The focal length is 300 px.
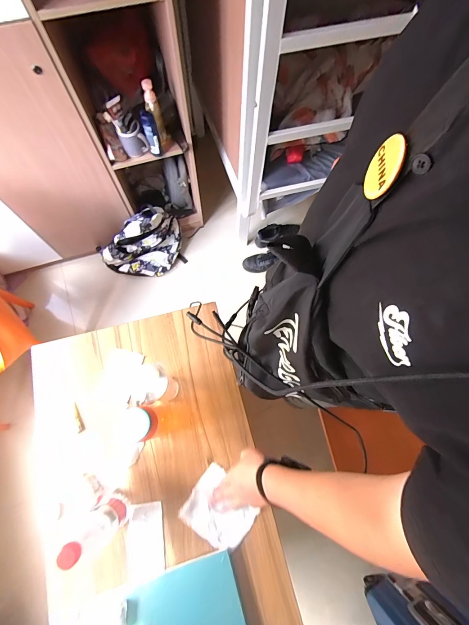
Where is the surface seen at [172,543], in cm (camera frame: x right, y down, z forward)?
(-13.1, 48.9, 62.4)

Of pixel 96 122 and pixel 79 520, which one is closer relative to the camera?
pixel 79 520

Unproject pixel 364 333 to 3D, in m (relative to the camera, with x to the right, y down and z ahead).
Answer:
(0.103, 0.017, 0.234)

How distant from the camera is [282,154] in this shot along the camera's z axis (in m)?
1.345

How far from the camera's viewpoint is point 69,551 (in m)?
0.443

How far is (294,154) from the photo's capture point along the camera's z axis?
4.298 feet

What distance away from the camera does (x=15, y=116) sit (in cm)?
94.1

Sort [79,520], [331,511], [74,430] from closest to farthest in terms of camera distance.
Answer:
[331,511] → [79,520] → [74,430]

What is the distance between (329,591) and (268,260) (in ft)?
5.133

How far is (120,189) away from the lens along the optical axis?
1.354 metres

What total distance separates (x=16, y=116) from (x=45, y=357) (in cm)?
79.3

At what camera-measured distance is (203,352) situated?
30.02 inches

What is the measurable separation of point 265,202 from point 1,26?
95.1cm

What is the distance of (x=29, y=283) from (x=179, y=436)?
1.490 metres

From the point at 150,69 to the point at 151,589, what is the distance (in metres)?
1.756

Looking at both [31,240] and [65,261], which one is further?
[65,261]

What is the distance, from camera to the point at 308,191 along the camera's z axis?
1.342 meters

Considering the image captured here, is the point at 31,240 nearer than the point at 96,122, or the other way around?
the point at 96,122

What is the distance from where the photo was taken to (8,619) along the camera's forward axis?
3.707 ft

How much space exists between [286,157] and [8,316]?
1.319 meters

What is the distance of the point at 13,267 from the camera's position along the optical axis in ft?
5.113

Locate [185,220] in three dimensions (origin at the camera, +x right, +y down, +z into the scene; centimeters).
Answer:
(-29.1, -54.3, 174.1)

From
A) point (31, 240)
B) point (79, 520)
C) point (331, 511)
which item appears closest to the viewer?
point (331, 511)
